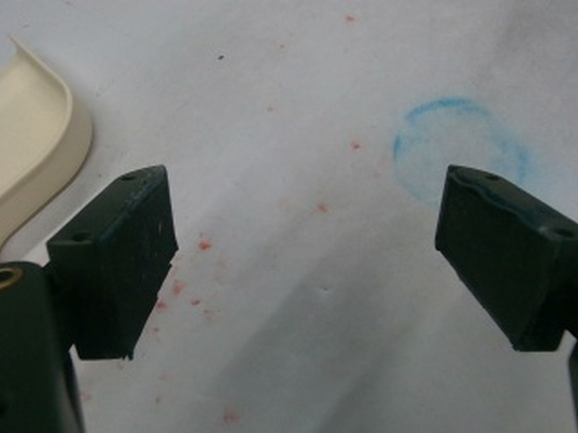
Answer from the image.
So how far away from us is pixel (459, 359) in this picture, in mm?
114
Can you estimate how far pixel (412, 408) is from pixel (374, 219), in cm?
6.0
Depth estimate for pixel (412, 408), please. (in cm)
11.1
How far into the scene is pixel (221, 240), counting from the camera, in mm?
145
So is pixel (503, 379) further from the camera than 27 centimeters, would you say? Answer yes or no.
No
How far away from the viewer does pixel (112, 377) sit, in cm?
13.0
